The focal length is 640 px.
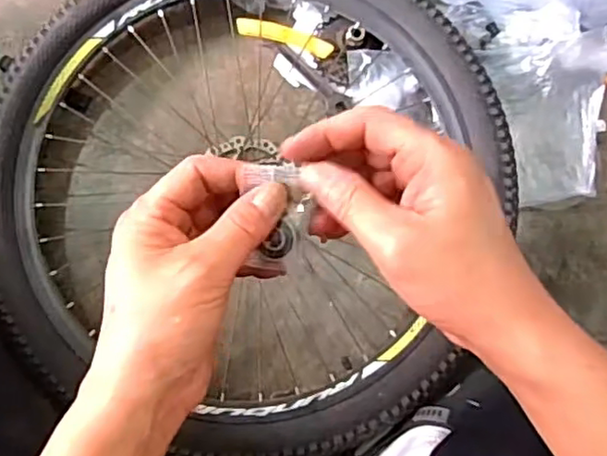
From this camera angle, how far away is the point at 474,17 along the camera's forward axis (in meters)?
0.872

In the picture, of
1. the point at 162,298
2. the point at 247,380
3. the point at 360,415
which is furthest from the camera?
the point at 247,380

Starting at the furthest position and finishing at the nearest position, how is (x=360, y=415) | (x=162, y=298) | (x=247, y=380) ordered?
1. (x=247, y=380)
2. (x=360, y=415)
3. (x=162, y=298)

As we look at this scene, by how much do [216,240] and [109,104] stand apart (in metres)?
0.617

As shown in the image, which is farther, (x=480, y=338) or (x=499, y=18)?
(x=499, y=18)

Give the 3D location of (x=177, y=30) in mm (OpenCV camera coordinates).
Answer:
(-176, -276, 877)

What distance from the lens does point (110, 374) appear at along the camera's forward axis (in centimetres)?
30.2

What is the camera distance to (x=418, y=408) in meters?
0.750

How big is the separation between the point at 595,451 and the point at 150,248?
22.7 cm

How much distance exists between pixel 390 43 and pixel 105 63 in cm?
38.2

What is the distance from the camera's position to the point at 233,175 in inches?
13.30

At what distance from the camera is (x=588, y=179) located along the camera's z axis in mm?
842

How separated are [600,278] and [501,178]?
210 mm

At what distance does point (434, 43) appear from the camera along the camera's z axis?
80.6cm

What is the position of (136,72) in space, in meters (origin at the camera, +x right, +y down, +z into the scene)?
(-0.231, -0.213, 0.862)

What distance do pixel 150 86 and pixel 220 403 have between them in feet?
1.417

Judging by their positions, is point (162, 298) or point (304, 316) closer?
point (162, 298)

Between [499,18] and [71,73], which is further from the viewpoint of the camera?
[499,18]

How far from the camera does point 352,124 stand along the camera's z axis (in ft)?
1.048

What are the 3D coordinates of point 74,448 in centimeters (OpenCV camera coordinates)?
(-10.7, 10.2, 29.3)

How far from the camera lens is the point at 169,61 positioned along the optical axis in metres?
0.870

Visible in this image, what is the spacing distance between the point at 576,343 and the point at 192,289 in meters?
0.176

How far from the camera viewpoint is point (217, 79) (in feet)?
2.903
